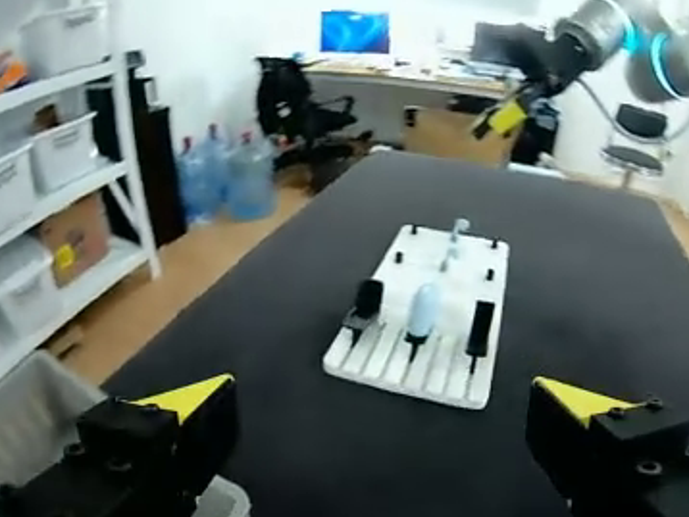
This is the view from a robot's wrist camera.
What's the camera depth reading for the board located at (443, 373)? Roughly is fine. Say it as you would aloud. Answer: thirty-six centimetres
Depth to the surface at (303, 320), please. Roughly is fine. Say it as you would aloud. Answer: forty-five centimetres
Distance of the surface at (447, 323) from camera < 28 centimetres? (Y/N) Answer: N
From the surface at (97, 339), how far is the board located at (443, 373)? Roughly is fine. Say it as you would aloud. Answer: one hundred fifty-seven centimetres
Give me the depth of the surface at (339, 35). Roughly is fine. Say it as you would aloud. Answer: two hundred sixty-one centimetres
